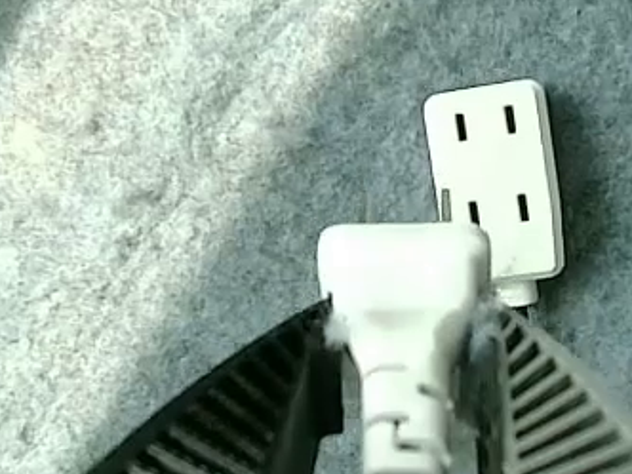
[INFO] range to the four-slot socket at x=493, y=177 (metres): 0.206
[INFO] range to the spot at pixel x=351, y=86 (metres): 0.231
[INFO] range to the spot at pixel x=284, y=473 (metres): 0.103
[INFO] range to the spot at pixel x=619, y=132 (metres): 0.216
[INFO] range to the spot at pixel x=98, y=280 (metres): 0.257
[INFO] range to the spot at pixel x=193, y=208 (metres): 0.247
